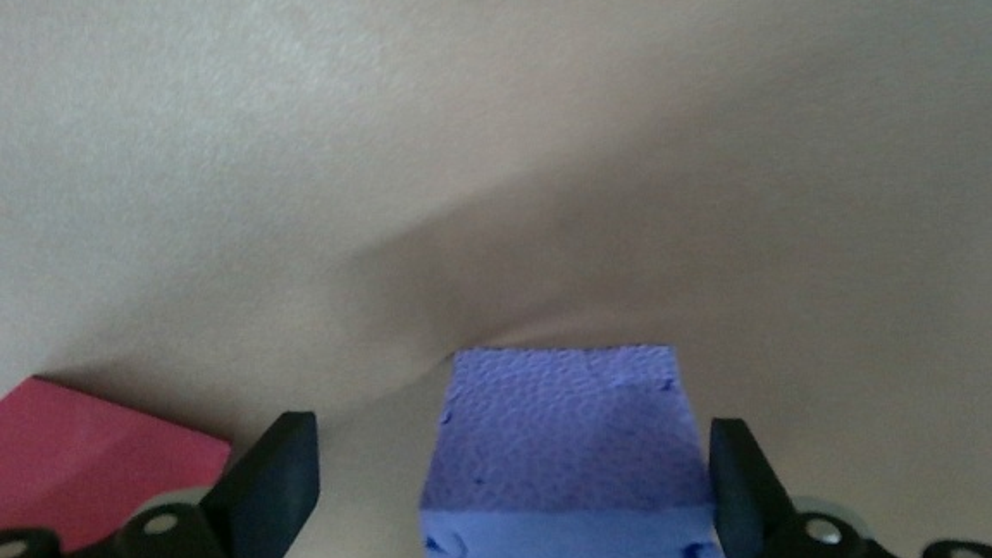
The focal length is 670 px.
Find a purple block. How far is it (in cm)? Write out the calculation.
Pixel: (569, 495)
Opposite edges: (429, 476), (706, 476)
Span in the image = 706 - 429 = 277 px
Real span ~ 5.9 cm
Depth = focal length * real span / span in the image = 670 * 5.9 / 277 = 14.3 cm
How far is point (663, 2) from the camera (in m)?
0.158
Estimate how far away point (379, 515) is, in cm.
20.7
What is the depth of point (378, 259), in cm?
17.8
